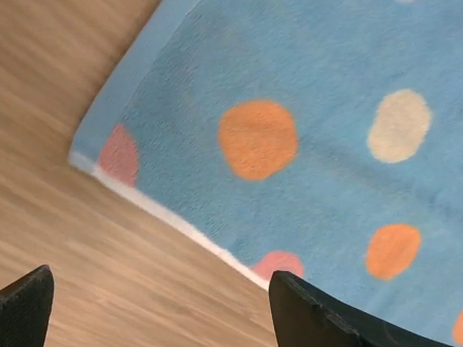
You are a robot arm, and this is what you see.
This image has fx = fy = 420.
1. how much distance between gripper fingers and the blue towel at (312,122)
0.135 meters
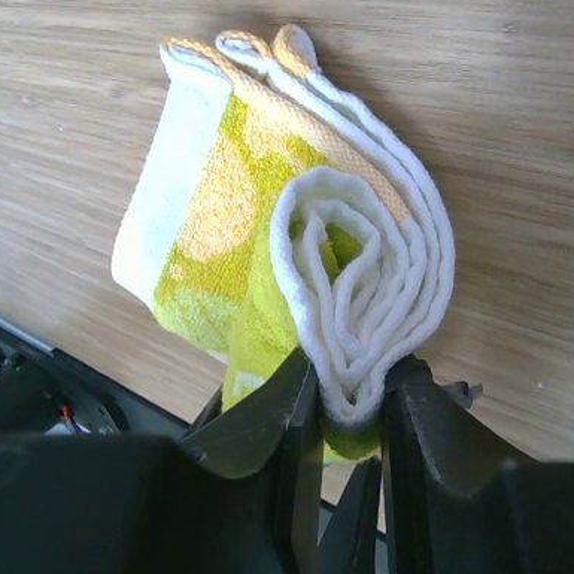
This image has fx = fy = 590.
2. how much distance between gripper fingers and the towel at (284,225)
0.038 meters
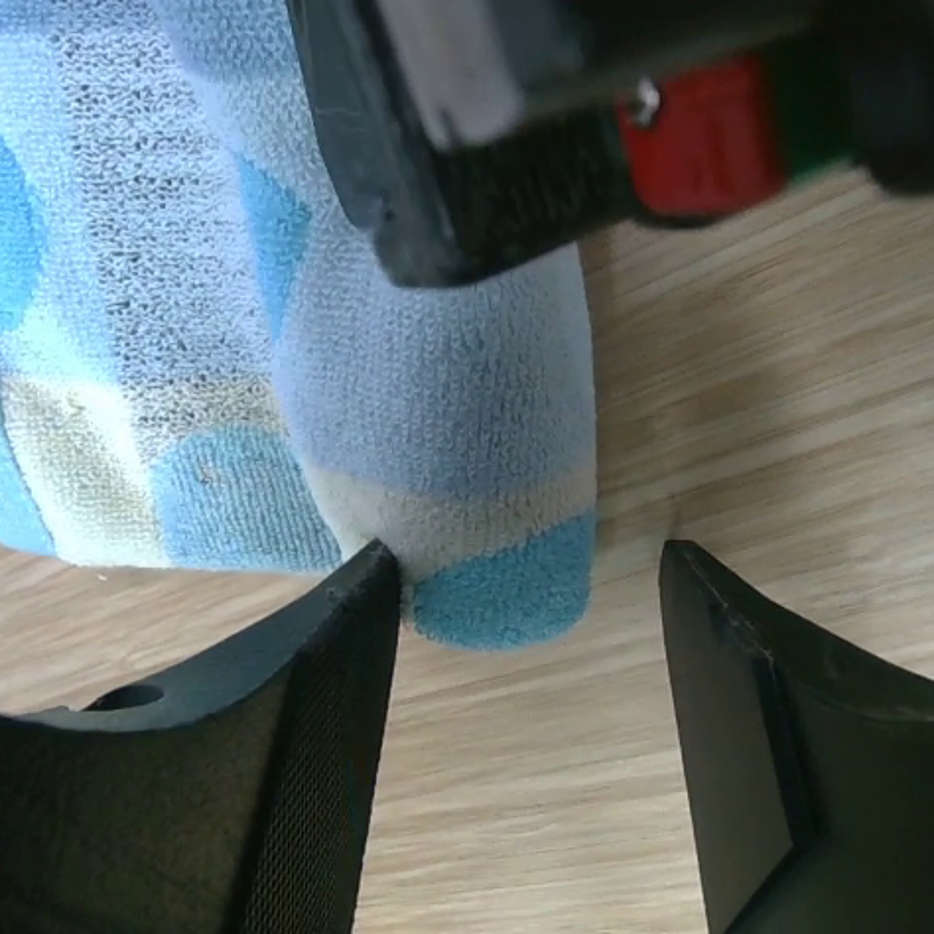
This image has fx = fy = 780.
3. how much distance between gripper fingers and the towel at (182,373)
0.078 meters
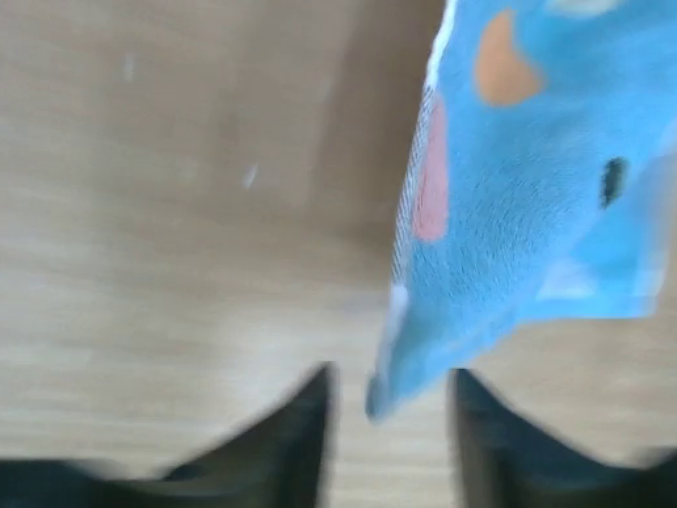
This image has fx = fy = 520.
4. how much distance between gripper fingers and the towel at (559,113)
0.196 meters
